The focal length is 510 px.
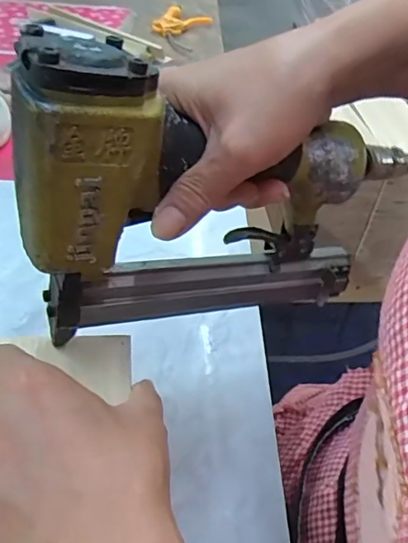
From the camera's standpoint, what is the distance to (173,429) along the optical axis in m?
0.35

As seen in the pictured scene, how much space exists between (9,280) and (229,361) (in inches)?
7.81

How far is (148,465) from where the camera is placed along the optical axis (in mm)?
215

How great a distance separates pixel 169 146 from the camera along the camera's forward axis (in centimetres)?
24.4

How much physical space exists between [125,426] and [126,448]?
0.045 ft

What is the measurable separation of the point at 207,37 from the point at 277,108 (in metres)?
0.81

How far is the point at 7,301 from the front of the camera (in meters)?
0.42

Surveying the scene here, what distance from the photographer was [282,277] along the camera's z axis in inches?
13.71

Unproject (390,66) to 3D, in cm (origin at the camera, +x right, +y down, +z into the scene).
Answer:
(9.7, -10.7, 26.0)

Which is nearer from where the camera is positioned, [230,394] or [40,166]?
[40,166]

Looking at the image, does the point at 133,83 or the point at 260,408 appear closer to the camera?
the point at 133,83

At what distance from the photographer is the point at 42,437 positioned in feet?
0.70

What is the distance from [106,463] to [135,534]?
3.1 cm

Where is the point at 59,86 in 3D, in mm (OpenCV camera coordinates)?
(-57, -73, 197)

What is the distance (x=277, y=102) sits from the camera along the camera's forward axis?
0.759 ft

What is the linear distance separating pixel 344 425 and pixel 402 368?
19.2 centimetres

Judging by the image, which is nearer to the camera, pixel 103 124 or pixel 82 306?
pixel 103 124

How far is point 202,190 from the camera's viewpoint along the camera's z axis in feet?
0.81

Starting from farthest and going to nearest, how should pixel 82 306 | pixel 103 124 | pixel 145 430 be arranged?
pixel 82 306 → pixel 145 430 → pixel 103 124

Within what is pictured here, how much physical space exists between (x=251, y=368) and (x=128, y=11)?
2.968 feet

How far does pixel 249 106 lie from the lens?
231 mm

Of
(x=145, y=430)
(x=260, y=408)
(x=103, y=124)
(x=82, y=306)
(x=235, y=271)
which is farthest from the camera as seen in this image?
(x=260, y=408)

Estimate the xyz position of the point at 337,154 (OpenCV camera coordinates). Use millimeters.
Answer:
(75, -66, 284)
